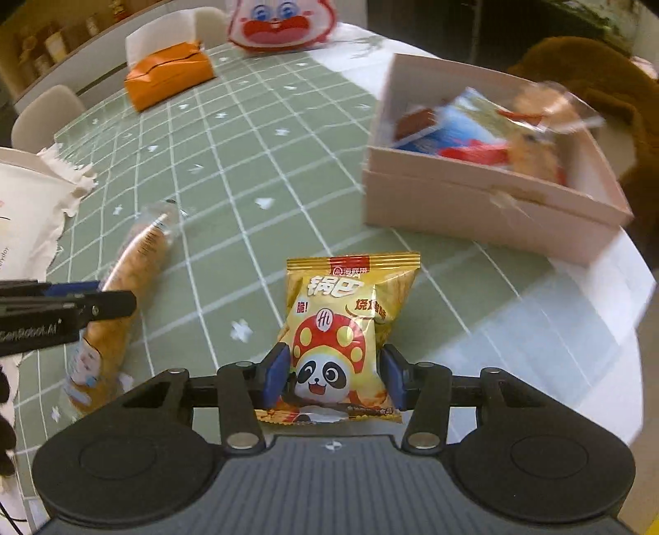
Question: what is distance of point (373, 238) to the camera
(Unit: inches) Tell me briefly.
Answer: It's about 8.7 in away.

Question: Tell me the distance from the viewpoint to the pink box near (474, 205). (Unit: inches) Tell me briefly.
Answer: 7.2 in, roughly.

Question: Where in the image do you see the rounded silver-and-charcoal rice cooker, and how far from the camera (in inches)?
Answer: This photo doesn't show any rounded silver-and-charcoal rice cooker.

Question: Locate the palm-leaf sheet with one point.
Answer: I can't see the palm-leaf sheet here.

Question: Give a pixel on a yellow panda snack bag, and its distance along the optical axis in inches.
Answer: (344, 333), 4.8 in

